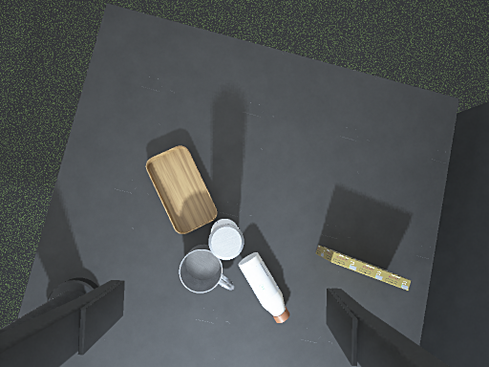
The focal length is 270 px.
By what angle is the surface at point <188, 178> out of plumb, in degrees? 90
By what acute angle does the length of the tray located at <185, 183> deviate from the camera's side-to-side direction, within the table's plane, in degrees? 64
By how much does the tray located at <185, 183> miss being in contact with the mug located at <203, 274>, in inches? 1.2
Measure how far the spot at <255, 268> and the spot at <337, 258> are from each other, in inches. 5.7
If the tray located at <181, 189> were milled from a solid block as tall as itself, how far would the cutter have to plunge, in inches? 0.8
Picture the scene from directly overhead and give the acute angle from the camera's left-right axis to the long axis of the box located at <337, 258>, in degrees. 21
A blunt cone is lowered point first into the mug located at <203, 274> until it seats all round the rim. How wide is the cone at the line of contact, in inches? 2.8
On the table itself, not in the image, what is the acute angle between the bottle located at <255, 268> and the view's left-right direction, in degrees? 59
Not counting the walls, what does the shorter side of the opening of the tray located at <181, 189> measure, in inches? 3.3
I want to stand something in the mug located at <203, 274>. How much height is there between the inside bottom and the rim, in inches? 2.5
